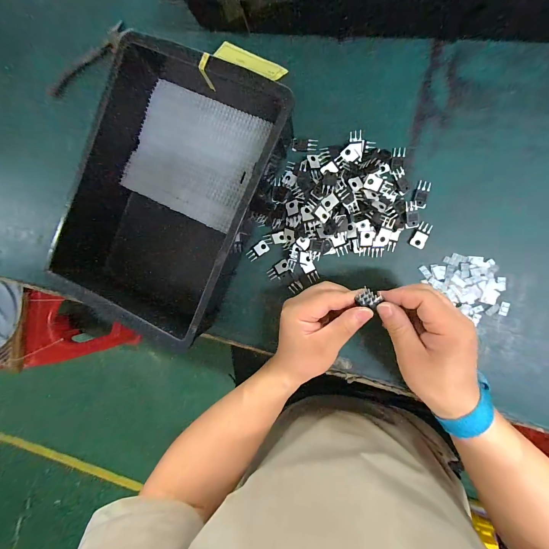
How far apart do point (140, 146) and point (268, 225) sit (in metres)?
0.19

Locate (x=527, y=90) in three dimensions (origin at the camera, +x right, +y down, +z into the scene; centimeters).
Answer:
(28.0, -20.4, 29.8)

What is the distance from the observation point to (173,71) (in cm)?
32.7

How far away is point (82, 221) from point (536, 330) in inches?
21.49

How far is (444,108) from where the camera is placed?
1.027 ft

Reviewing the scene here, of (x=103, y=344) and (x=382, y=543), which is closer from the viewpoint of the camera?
(x=382, y=543)

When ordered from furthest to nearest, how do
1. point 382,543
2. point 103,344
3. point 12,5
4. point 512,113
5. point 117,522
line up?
point 103,344 → point 12,5 → point 512,113 → point 117,522 → point 382,543

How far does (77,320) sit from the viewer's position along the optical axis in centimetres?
93.1

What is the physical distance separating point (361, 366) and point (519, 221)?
0.25 meters

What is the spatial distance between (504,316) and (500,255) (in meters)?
0.07

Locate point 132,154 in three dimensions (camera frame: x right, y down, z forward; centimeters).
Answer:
(-18.2, -15.3, 34.2)

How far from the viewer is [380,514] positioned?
0.768 ft

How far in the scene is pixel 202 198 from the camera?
0.33 meters

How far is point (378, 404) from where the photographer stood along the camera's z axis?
16.08 inches

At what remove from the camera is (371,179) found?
0.31 metres

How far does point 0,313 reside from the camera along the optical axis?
68.0 centimetres

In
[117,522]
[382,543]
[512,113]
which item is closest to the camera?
[382,543]

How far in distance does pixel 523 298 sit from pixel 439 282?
0.09 m

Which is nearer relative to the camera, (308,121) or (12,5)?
(308,121)

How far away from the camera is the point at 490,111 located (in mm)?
305

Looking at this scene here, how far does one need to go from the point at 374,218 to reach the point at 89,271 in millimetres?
358

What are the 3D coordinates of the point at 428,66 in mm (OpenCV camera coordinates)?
(176, -238, 307)
